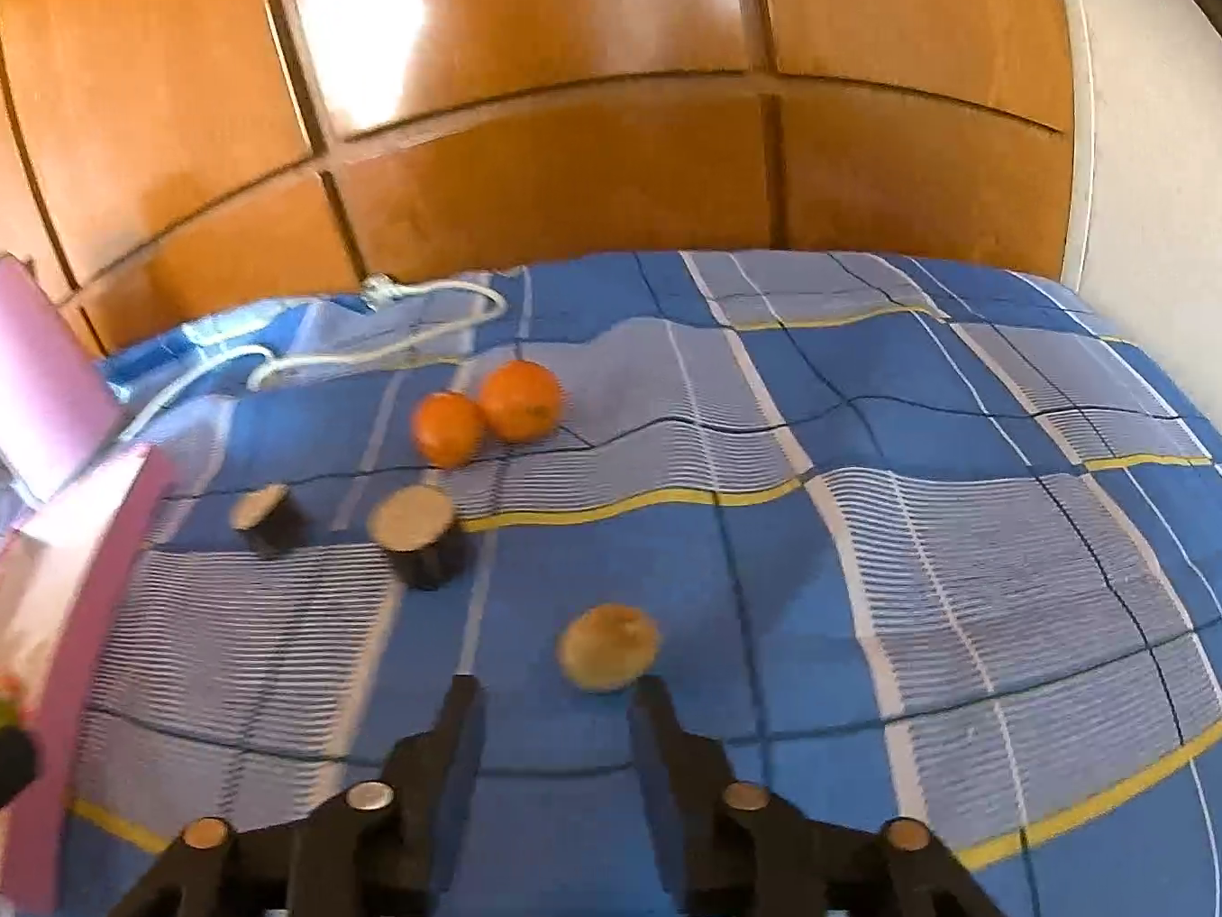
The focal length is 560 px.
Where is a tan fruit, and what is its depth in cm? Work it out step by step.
Location: (609, 648)
Opposite edges: (559, 664), (659, 631)
Span in pixels = √((659 − 559)² + (664 − 631)²) = 105 px
Physical span ≈ 3.1 cm
Distance = focal length × physical span ÷ span in pixels = 560 × 3.1 ÷ 105 = 16.5 cm
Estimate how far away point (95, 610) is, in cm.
20.8
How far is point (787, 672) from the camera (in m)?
0.153
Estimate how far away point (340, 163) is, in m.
0.388
